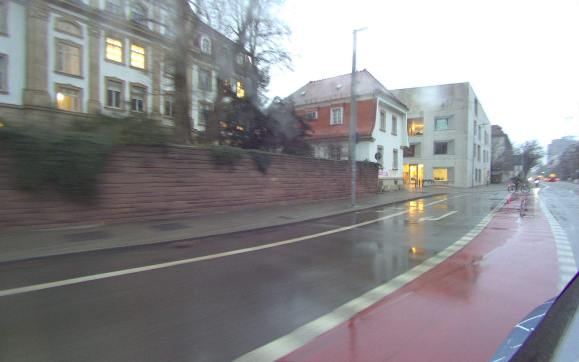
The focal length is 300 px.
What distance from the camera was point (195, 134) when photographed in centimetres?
1744

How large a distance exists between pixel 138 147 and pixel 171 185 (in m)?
1.56

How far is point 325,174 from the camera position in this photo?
678 inches

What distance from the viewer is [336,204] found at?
14967 millimetres

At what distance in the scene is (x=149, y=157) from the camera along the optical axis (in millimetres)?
9491

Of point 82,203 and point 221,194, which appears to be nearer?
point 82,203

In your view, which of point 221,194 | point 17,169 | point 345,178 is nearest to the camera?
point 17,169

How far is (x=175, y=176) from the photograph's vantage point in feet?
33.2

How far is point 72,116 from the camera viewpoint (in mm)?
8288

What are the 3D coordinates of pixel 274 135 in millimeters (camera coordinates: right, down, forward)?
(-605, -2277, 16715)

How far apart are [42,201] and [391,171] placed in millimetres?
26063

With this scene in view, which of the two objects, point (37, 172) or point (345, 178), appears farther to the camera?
point (345, 178)

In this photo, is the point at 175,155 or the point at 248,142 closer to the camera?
the point at 175,155

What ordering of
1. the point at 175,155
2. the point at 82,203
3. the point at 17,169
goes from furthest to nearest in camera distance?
the point at 175,155 > the point at 82,203 > the point at 17,169

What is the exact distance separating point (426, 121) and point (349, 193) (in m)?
29.5

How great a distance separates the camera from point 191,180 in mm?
10504

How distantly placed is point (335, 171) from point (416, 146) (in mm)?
31005

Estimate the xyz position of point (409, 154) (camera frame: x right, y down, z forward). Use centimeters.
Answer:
(1988, -360, 4785)

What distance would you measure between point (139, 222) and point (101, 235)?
1684mm

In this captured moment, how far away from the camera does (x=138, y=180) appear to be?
930cm

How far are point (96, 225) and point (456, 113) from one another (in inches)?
1733

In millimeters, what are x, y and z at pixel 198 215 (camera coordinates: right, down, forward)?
(-3069, 1290, 10559)

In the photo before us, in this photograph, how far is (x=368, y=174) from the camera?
2184 centimetres
